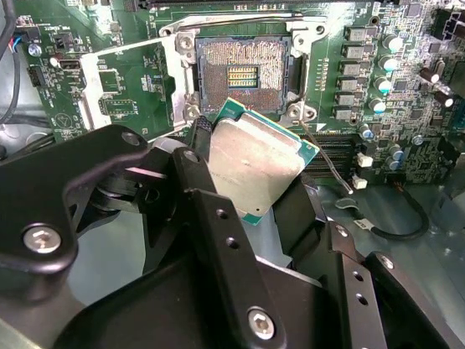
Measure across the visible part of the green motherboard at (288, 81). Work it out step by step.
Actual span ≈ 28.0 cm
Edges: (32, 81), (449, 81)
Apparent span = 449 - 32 = 417 px
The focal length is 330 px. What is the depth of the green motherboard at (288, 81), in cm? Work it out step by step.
Depth = focal length · actual span / apparent span = 330 · 28.0 / 417 = 22.2 cm
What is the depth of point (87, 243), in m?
0.225
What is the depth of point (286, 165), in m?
0.146
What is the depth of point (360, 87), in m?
0.220
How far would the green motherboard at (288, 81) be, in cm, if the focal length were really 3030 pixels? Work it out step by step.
Depth = focal length · actual span / apparent span = 3030 · 28.0 / 417 = 203.5 cm
